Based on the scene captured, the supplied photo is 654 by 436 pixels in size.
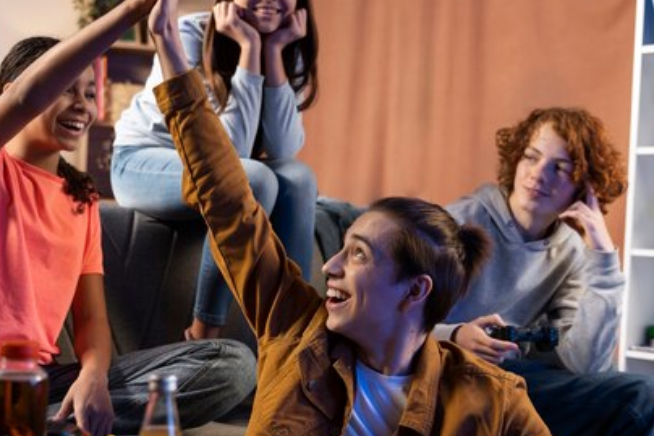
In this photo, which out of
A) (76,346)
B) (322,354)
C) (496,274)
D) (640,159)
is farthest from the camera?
(640,159)

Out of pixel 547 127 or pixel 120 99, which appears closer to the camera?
pixel 547 127

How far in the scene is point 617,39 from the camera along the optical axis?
436cm

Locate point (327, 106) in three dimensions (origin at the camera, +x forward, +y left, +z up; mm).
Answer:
(5368, -3, 548)

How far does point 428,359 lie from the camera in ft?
5.39

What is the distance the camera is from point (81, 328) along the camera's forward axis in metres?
2.14

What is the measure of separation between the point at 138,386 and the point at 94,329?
14 centimetres

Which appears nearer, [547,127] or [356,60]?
[547,127]

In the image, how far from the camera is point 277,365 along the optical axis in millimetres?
1660

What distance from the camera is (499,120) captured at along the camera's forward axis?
15.5 ft

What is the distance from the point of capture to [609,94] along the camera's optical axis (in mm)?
4359

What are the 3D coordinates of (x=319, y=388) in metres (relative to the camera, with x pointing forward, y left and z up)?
(1.60, 0.01, -0.25)

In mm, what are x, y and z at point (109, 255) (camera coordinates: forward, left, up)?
(2639, 530, -91)

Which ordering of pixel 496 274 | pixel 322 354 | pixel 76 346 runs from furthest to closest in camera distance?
pixel 496 274, pixel 76 346, pixel 322 354

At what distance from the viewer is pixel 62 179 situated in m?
2.15

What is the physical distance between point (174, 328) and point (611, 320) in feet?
3.41

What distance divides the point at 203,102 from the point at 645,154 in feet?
9.33

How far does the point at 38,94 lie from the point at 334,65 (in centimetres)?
359

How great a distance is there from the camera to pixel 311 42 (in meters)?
2.73

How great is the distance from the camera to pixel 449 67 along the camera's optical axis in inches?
193

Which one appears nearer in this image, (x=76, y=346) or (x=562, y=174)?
(x=76, y=346)

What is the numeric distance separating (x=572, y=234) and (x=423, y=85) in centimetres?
250

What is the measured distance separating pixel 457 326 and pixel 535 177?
0.47 meters
